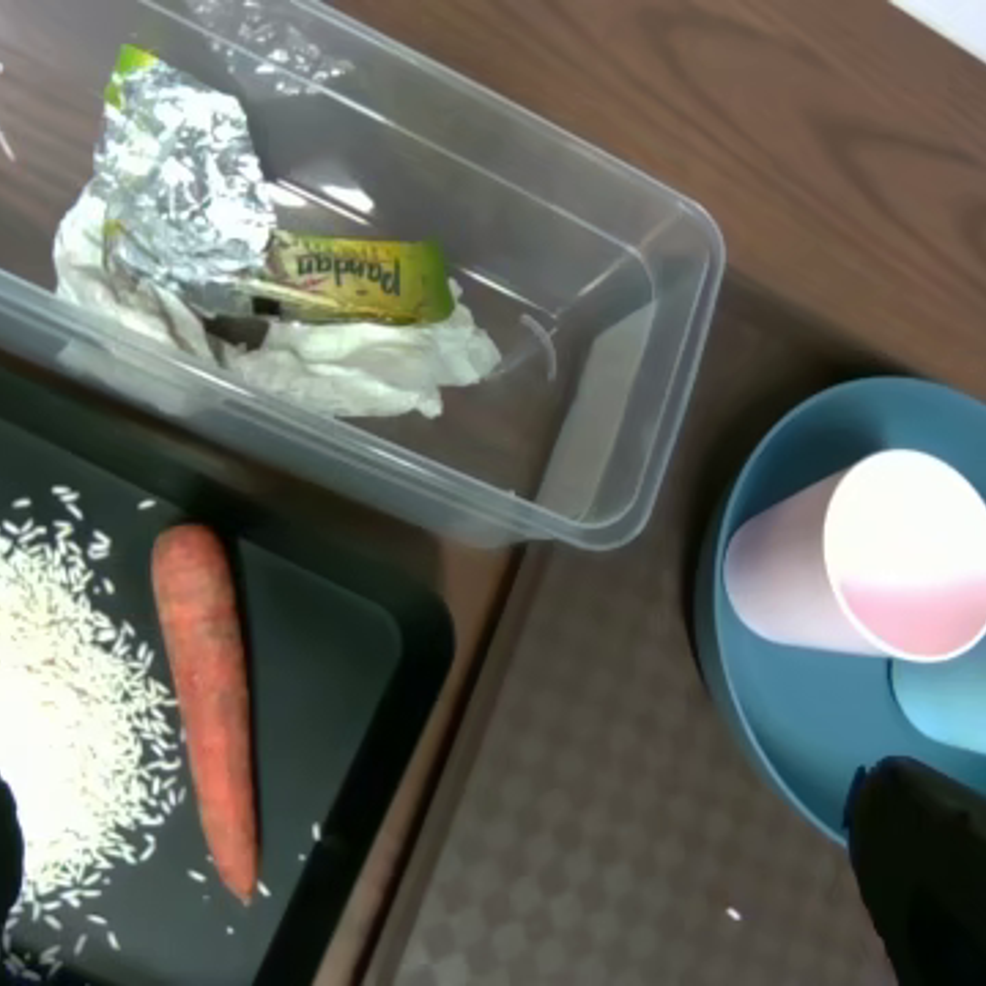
For someone behind the camera facing the same way, is the big round blue plate located at (820, 724) on their right-hand side?
a. yes
b. no
Answer: a
Compared with panning right, does panning the camera left carry more or less chance of the big round blue plate located at (820, 724) blocking the middle of the view?
a. more
b. less
Answer: b
